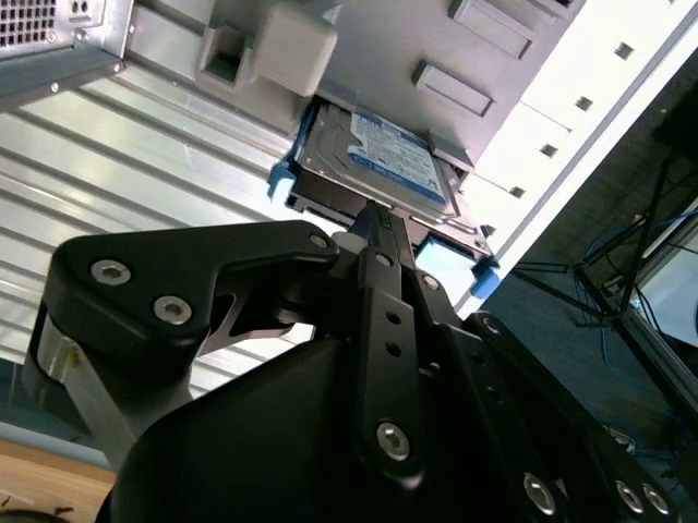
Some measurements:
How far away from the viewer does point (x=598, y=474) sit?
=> Roughly 8.1 cm.
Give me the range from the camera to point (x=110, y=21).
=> Point (x=110, y=21) sits about 28.4 cm away.
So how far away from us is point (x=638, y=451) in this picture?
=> I'd say 180.3 cm.
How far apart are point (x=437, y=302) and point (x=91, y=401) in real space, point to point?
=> Around 8.6 cm, point to point.
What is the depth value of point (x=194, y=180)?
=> 35.7 cm.
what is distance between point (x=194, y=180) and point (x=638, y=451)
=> 216.9 cm or so.
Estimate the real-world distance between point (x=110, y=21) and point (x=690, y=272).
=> Around 144.9 cm, point to point.
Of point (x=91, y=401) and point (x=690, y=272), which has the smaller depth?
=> Looks like point (x=91, y=401).
